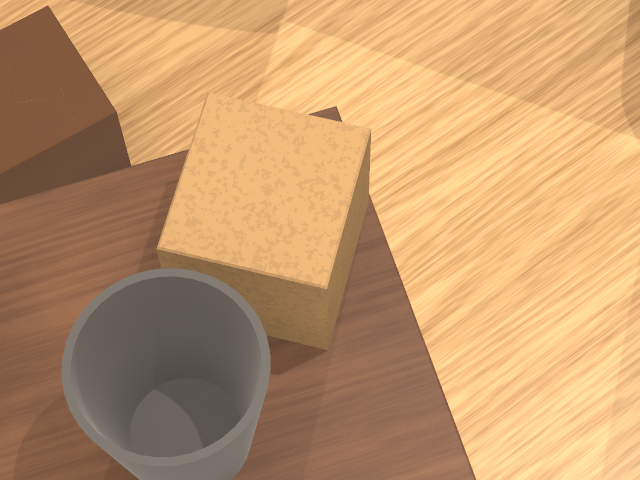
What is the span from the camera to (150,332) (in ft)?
1.869

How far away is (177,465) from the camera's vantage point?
515 millimetres

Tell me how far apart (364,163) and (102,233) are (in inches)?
4.54

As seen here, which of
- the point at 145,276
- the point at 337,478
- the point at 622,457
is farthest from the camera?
the point at 622,457

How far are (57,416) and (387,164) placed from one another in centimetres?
19.9

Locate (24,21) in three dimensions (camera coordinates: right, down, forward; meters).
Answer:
(-0.125, -0.092, 0.681)

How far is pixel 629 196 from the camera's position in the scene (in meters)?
0.711

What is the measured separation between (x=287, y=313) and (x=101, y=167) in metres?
0.148

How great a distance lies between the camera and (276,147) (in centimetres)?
57.7

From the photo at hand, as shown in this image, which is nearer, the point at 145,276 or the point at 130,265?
the point at 145,276

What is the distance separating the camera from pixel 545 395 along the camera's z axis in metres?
0.675

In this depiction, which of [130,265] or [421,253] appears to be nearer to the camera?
[130,265]

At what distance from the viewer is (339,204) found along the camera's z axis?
0.567m

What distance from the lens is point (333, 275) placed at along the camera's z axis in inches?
22.34

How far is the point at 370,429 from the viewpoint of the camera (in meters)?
0.600

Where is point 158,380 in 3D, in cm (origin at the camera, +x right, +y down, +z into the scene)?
(-6.0, 5.2, 60.0)

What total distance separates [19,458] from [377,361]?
13.8 centimetres
